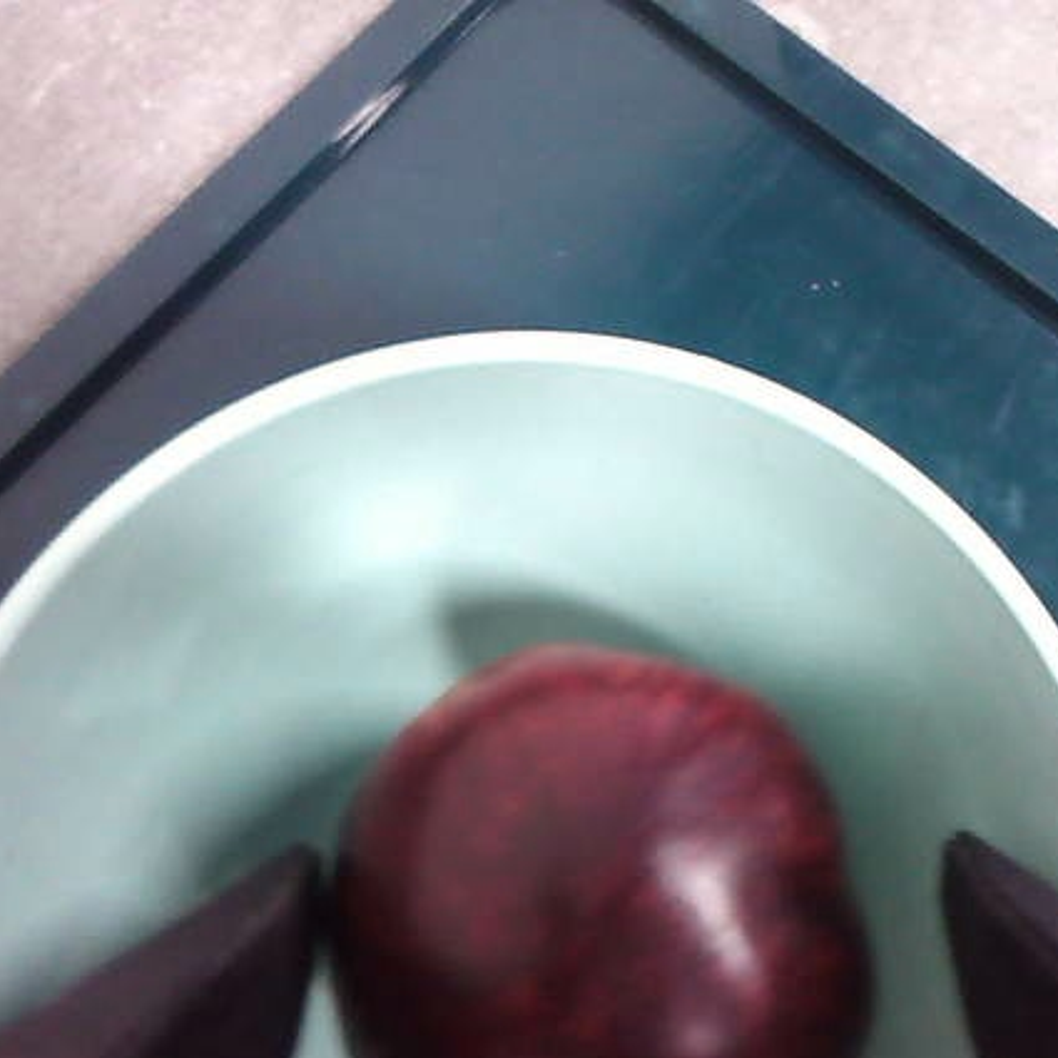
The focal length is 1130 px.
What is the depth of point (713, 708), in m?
0.12
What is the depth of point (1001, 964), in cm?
10.5
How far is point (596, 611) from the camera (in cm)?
15.8
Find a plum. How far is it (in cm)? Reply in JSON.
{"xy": [603, 922], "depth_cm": 10.3}
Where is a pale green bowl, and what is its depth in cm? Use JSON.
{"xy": [566, 496], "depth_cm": 14.4}
